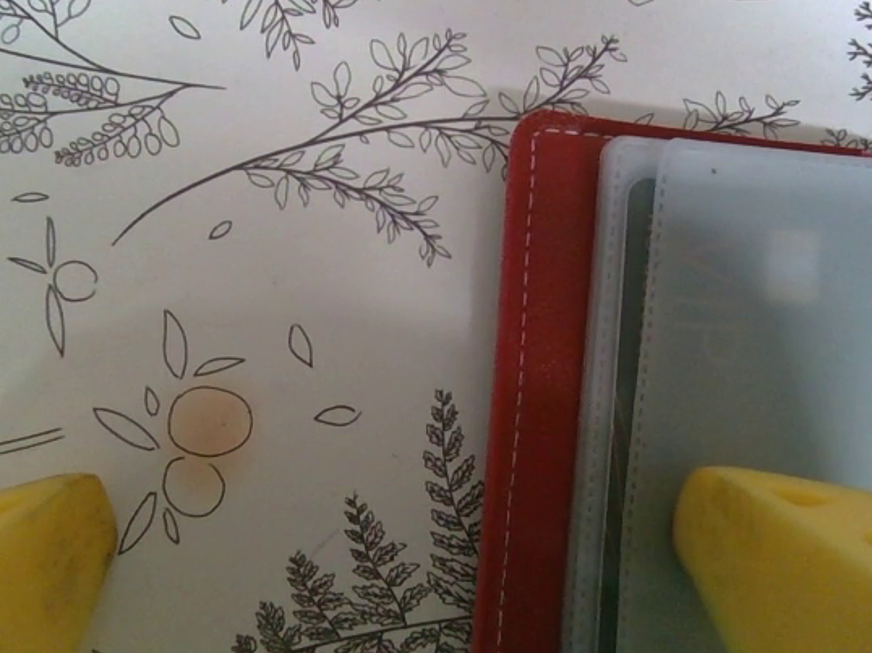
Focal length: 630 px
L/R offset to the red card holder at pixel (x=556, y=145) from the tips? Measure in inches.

right by 0.8 inches

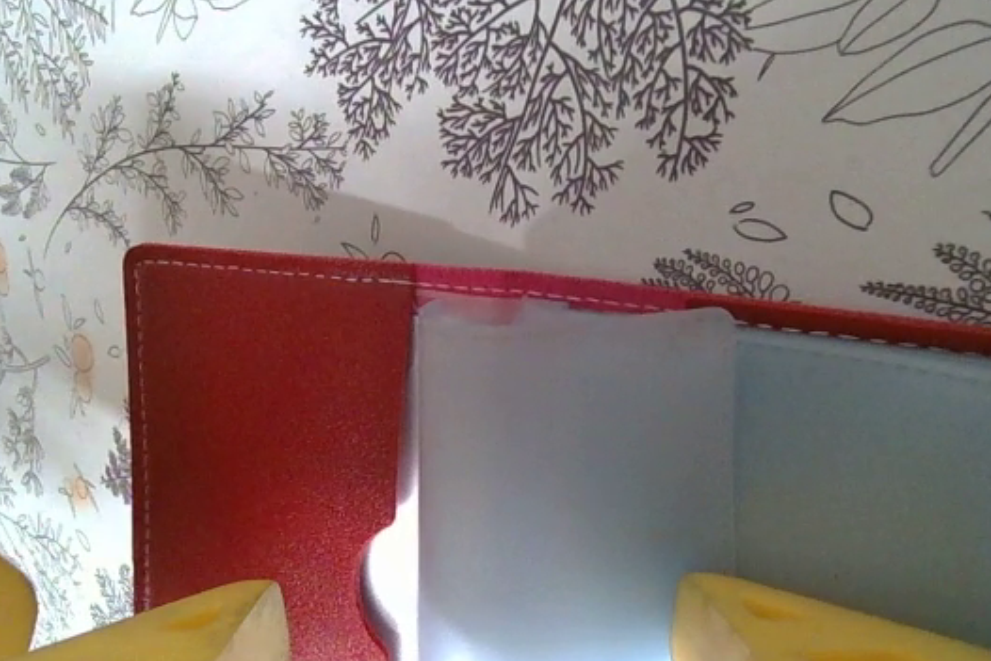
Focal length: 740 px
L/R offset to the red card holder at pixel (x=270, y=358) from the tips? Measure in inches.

left by 1.4 inches

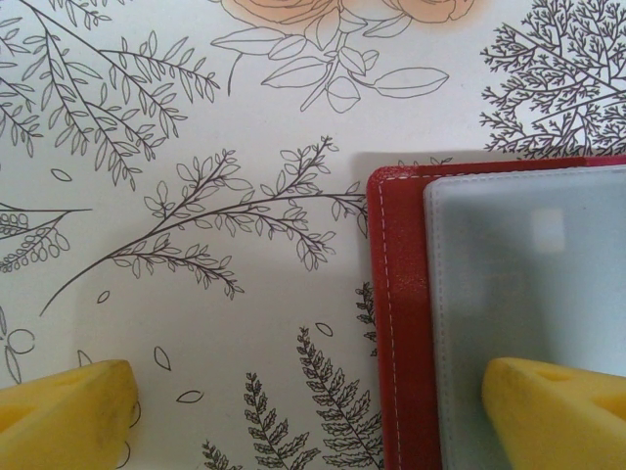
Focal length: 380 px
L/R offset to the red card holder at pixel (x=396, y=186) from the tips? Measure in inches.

right by 0.7 inches

